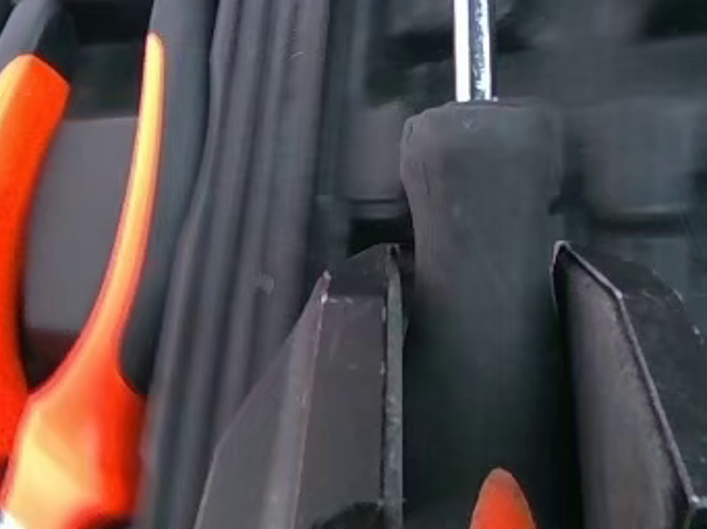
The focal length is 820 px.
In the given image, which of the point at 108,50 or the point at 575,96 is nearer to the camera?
the point at 575,96

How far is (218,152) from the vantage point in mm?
128

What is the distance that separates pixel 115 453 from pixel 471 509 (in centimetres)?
5.9

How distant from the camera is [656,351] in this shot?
7.1 cm

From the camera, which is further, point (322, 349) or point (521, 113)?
point (521, 113)

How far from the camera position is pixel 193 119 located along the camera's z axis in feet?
0.44

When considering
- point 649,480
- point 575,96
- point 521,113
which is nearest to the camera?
point 649,480

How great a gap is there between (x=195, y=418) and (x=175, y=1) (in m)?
0.07

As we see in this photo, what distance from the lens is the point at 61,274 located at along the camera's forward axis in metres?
0.14

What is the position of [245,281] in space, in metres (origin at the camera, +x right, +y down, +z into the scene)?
(-0.015, 0.002, 0.118)

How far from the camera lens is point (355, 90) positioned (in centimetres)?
13.1

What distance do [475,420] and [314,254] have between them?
42 millimetres

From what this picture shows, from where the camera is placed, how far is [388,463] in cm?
6.2

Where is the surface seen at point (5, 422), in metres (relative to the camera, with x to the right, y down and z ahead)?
(-0.053, 0.024, 0.129)

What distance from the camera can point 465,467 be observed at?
8.5cm

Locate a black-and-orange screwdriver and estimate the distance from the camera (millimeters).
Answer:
(471,231), 96 millimeters

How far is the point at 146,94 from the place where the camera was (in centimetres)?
13.9

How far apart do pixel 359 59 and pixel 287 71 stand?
0.041ft
